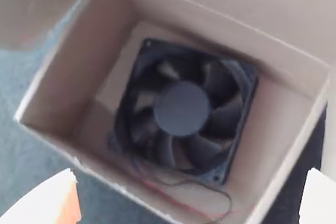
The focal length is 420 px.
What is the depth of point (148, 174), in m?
0.33
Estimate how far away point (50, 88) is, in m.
0.28
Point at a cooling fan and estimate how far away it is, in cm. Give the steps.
Location: (182, 109)
Opposite edges: (164, 167), (202, 52)
Apparent span = √((202 − 164)² + (167 − 52)²) = 121 px
True span ≈ 8.9 cm
Depth = focal length × true span / apparent span = 420 × 8.9 / 121 = 30.9 cm
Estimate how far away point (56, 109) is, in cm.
30.3
